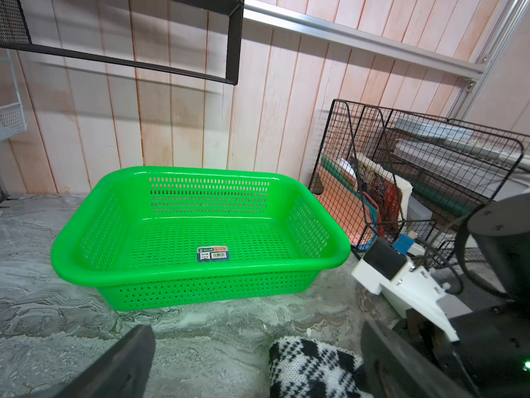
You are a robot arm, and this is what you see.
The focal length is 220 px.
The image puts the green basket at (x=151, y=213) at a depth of 44 cm.
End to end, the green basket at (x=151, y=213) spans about 36 cm.
